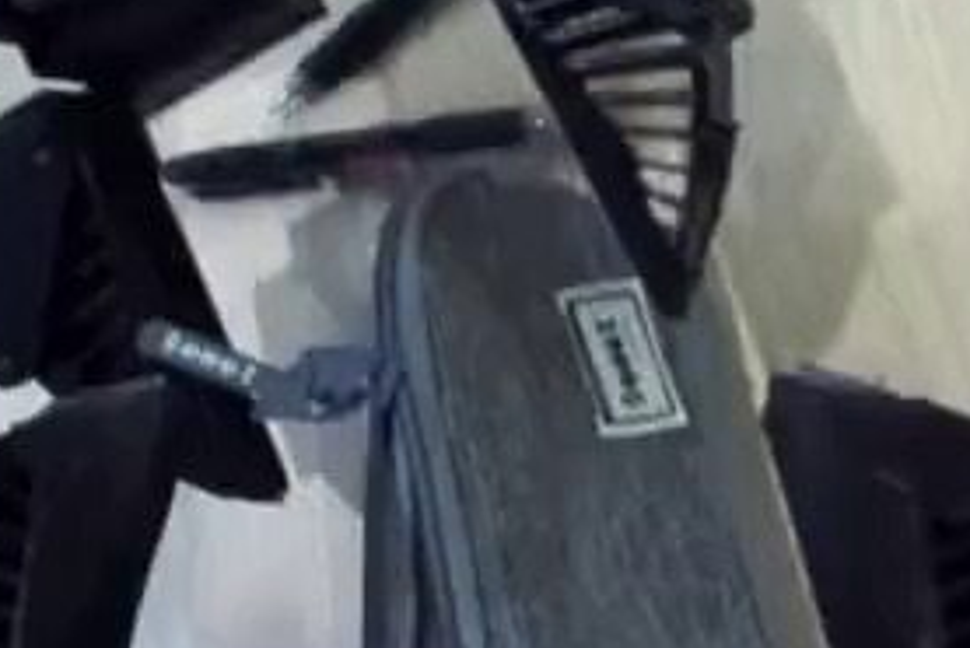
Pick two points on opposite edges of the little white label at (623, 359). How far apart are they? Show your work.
Real size ≈ 3.5 cm
Edge pixels: (600, 284), (645, 431)
Apparent size = sqrt((645 - 600)^2 + (431 - 284)^2) = 154 px
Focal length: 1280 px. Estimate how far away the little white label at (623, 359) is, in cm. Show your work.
Depth = focal length * real size / apparent size = 1280 * 3.5 / 154 = 29.1 cm
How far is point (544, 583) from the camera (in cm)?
24.7
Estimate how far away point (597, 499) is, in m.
0.264
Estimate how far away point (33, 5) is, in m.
0.263
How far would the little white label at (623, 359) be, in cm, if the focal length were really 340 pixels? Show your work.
Depth = focal length * real size / apparent size = 340 * 3.5 / 154 = 7.7 cm
